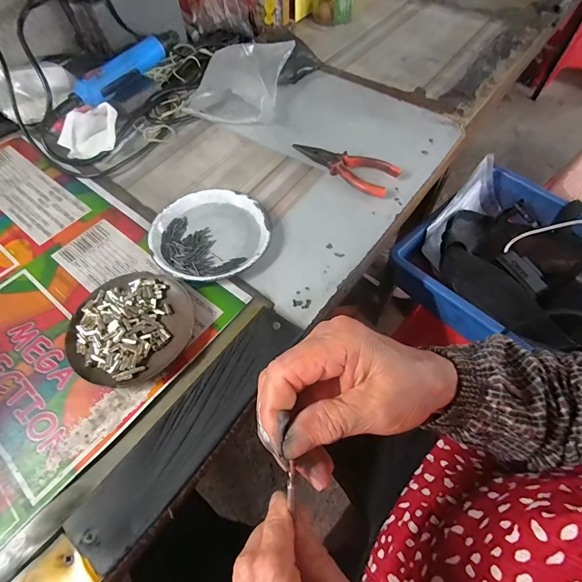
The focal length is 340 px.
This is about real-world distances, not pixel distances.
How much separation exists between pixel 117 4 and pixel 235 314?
1.757 feet

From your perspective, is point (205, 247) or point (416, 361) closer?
point (416, 361)

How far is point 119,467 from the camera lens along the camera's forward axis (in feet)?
0.86

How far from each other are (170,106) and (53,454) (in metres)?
0.50

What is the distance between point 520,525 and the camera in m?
0.21

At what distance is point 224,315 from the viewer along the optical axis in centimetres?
33.8

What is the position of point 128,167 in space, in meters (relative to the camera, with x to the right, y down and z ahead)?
(-0.222, -0.168, 0.460)

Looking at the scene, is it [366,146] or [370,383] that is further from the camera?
[366,146]

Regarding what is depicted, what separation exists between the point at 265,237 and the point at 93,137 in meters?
0.31

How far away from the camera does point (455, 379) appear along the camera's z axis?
0.686ft

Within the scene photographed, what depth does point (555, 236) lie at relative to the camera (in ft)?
1.80

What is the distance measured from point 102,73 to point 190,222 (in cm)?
27.7

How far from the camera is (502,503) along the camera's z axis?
247 millimetres

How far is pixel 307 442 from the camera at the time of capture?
0.17m

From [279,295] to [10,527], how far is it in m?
0.28

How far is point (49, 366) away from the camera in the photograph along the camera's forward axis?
0.31 m

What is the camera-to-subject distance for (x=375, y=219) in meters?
0.41

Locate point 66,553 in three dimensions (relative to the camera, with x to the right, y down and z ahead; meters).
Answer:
(-0.161, 0.188, 0.241)

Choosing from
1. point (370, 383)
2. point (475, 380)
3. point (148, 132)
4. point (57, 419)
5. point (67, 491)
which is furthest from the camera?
point (148, 132)

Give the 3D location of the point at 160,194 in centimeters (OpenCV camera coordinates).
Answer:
(-17.0, -12.6, 43.8)

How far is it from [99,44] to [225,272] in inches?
19.18

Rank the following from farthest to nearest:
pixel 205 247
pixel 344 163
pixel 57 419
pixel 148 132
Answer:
1. pixel 148 132
2. pixel 344 163
3. pixel 205 247
4. pixel 57 419
